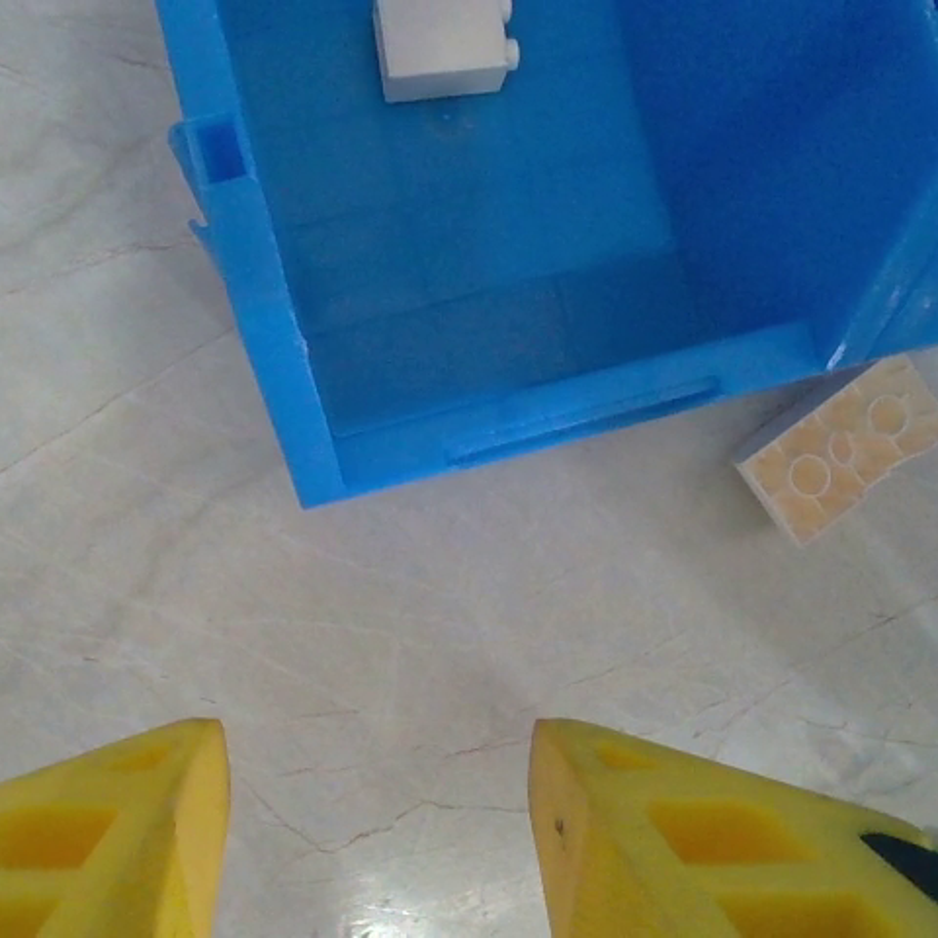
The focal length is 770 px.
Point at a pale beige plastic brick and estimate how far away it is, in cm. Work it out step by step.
Location: (819, 458)
Edge pixels: (808, 395), (874, 484)
Apparent size = √((874 - 808)² + (484 - 395)²) = 111 px
Real size ≈ 3.4 cm
Distance from the camera = focal length × real size / apparent size = 770 × 3.4 / 111 = 23.6 cm
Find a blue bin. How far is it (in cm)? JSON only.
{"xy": [710, 200], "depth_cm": 22.9}
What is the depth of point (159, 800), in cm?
7.0
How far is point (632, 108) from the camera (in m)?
0.254
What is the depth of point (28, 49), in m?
0.249
